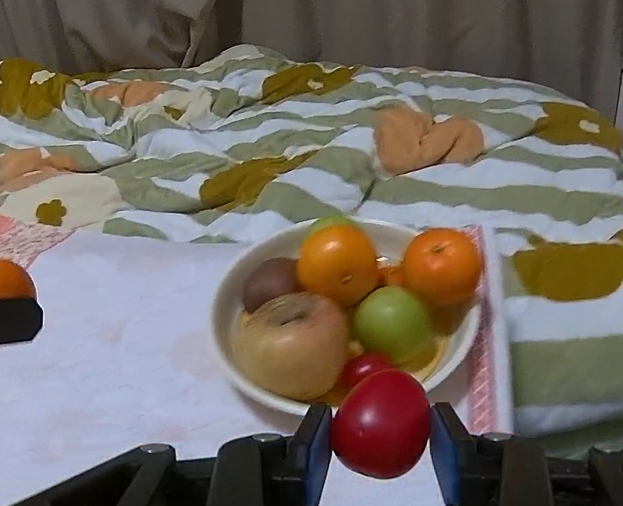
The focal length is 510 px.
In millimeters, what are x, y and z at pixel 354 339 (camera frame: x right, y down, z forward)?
(30, 61, 359)

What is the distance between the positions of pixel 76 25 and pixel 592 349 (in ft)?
5.30

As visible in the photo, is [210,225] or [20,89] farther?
[20,89]

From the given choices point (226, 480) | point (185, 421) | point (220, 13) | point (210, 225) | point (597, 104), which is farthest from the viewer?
point (220, 13)

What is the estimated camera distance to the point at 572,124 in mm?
996

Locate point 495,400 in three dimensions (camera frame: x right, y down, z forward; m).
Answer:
(0.124, 0.100, 0.322)

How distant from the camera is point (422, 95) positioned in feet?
3.78

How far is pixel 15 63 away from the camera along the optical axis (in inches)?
46.38

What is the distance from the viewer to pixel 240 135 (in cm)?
107.1

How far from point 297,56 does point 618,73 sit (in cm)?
93.9

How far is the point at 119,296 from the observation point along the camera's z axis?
45.4cm

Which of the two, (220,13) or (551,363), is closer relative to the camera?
(551,363)

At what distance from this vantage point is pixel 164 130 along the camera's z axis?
1053mm

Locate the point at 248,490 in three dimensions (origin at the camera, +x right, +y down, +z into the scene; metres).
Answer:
(-0.011, 0.039, 0.079)

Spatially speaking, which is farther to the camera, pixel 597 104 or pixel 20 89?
pixel 597 104

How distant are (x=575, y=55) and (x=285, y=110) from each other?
0.86 metres

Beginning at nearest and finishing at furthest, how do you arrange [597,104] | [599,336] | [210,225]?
[599,336] → [210,225] → [597,104]

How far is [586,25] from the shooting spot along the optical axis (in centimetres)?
120.1

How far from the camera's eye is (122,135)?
1.09 meters

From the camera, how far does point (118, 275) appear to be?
47.6cm

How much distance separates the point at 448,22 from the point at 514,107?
16.75 inches

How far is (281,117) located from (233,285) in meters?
0.76

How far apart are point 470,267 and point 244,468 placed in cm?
28.7
